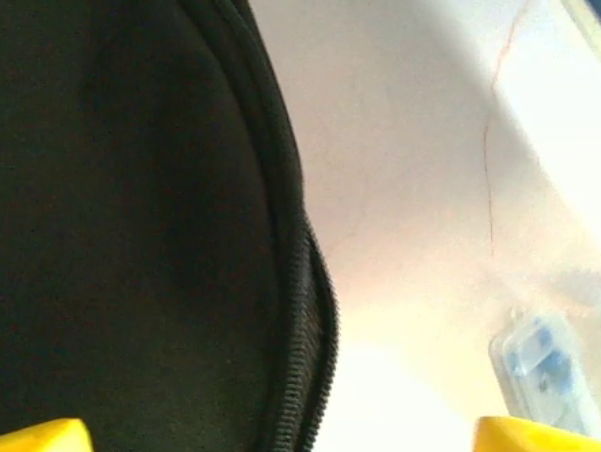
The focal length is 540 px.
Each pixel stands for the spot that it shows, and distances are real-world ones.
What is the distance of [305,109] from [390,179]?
0.170ft

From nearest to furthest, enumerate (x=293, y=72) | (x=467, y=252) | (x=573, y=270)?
(x=293, y=72)
(x=467, y=252)
(x=573, y=270)

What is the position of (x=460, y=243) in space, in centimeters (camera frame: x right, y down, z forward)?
(7.7, 0.8, 26.4)

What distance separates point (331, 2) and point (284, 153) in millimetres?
130

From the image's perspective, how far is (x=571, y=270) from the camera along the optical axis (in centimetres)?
30.8

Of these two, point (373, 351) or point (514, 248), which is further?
point (514, 248)

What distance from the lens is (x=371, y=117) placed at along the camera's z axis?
0.24 m

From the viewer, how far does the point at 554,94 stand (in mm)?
312

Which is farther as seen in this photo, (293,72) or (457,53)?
(457,53)

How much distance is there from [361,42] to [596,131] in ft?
0.58

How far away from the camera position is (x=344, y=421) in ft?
0.72

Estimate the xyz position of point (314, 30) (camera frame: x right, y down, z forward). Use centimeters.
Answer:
(0.6, -8.2, 23.0)

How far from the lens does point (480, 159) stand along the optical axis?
27.6 cm

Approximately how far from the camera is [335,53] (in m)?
0.23

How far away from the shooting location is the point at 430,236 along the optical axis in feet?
0.83

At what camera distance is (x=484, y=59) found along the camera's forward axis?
0.931ft

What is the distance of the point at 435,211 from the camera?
257 millimetres

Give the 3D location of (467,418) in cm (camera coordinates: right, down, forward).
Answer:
(8.0, 9.2, 25.7)

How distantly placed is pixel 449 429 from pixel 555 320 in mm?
89

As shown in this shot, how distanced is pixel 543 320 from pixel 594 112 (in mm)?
135

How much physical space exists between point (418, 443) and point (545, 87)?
0.21m

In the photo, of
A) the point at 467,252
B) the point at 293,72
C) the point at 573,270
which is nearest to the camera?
the point at 293,72

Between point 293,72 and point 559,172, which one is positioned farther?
point 559,172
